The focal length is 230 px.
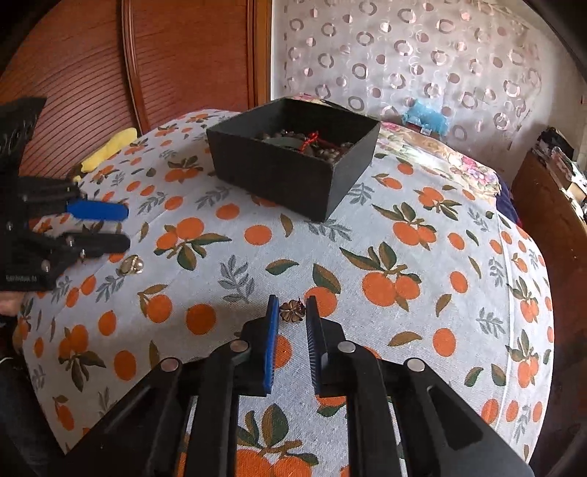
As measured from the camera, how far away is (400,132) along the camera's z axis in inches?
40.63

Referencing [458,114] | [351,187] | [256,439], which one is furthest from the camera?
[458,114]

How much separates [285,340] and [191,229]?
0.389 ft

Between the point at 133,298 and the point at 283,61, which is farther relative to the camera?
the point at 283,61

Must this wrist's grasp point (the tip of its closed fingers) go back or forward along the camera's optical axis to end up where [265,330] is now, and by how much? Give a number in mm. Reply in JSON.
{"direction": "back", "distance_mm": 41}

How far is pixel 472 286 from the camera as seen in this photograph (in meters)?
0.145

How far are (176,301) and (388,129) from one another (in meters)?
1.294

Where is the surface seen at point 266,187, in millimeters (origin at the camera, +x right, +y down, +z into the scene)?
(-22, -51, 189)

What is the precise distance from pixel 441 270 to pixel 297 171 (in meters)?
0.140

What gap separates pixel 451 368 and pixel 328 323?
0.103m

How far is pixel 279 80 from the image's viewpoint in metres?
1.816

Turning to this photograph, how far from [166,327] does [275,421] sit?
9.0cm

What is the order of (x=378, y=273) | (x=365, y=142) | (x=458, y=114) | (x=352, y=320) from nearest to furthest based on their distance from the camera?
(x=352, y=320) < (x=378, y=273) < (x=365, y=142) < (x=458, y=114)

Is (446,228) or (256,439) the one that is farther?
(446,228)

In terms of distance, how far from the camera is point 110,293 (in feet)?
0.445

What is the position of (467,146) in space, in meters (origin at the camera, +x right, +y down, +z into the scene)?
(1.465, -0.849, 1.323)

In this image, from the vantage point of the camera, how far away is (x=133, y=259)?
0.476 ft

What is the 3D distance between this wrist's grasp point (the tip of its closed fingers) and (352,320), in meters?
0.038

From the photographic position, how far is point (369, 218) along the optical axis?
0.620ft

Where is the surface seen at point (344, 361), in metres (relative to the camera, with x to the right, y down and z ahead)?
(0.019, 0.041, 0.072)

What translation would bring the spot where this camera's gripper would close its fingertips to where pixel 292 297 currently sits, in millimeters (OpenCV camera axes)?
(-1, -4, 14)

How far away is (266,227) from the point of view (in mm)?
180

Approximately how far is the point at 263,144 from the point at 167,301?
5.23 inches

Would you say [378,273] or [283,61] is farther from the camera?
[283,61]

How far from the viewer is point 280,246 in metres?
0.168

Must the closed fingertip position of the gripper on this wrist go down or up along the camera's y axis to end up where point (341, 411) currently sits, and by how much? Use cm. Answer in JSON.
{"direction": "down", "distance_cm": 5.4}

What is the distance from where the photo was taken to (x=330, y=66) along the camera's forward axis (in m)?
1.506
